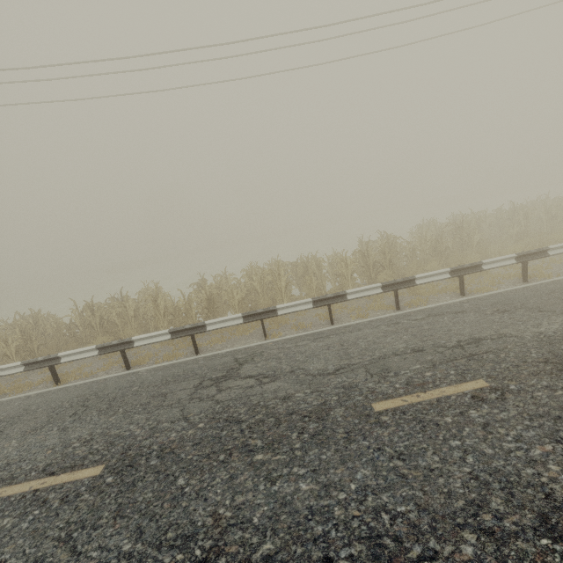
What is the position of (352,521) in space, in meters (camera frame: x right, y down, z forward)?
(0.70, 2.37, 2.78)

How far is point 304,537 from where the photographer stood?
2.73 metres

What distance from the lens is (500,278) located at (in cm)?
938

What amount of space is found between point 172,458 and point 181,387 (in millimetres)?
2120

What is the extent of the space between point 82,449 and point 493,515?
570cm

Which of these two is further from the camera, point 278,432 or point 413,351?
point 413,351

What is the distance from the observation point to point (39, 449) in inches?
193

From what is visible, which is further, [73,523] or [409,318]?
[409,318]

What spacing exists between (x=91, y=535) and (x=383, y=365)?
15.6ft

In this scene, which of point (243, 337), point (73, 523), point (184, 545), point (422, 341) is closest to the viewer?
point (184, 545)

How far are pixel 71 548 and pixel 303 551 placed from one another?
257 cm

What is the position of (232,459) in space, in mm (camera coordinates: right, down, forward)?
(-662, 2414, 3814)

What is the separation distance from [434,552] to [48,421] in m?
6.96

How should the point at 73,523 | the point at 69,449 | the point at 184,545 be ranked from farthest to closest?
the point at 69,449
the point at 73,523
the point at 184,545

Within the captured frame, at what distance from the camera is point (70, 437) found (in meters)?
5.05

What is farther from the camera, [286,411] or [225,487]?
[286,411]

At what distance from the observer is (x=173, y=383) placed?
6355mm

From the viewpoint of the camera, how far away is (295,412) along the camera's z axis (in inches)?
177

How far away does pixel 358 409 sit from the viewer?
4.26 m

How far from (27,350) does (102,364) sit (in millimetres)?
3299

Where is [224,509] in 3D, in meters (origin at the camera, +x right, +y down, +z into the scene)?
(-0.64, 2.56, 3.15)

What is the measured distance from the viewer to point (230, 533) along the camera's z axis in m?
2.90
